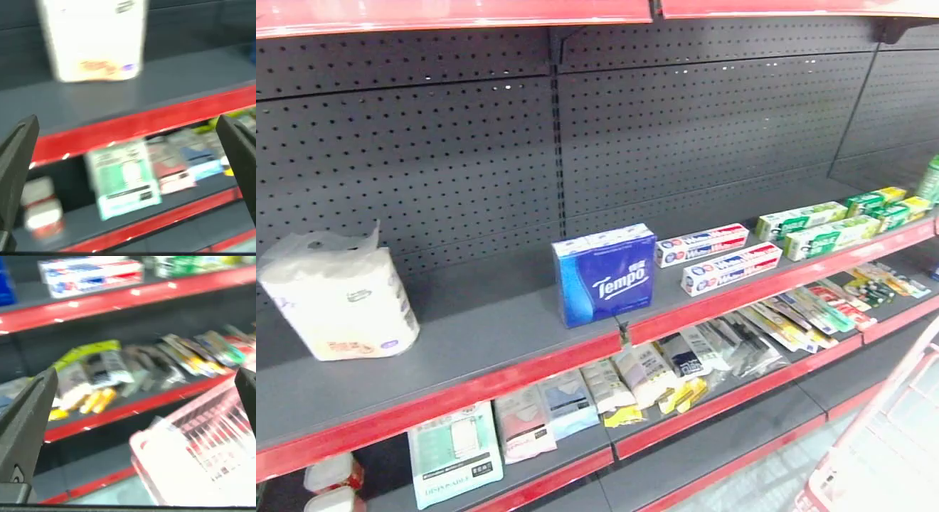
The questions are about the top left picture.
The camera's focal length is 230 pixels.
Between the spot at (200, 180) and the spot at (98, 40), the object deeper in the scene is the spot at (200, 180).
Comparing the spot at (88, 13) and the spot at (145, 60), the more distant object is the spot at (145, 60).
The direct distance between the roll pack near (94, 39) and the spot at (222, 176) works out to 637 millimeters.
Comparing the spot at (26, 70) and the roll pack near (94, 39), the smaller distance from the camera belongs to the roll pack near (94, 39).
